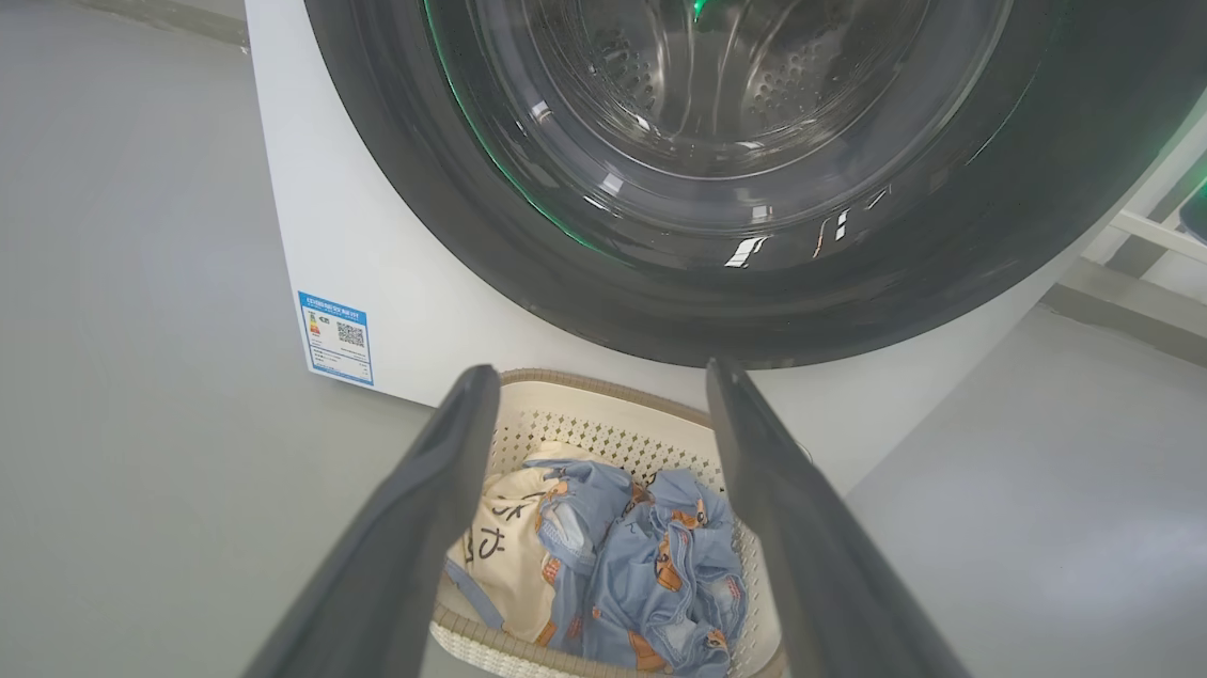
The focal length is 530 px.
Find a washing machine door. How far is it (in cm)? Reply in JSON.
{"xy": [1055, 176], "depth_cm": 28.8}
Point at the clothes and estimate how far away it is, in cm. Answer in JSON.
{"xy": [639, 561], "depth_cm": 43.0}
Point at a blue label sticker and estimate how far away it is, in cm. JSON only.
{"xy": [336, 336], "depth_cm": 51.9}
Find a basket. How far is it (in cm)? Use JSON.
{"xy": [597, 421], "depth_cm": 51.6}
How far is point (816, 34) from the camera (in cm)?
33.1
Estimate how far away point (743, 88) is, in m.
0.364
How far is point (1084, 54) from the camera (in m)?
0.256
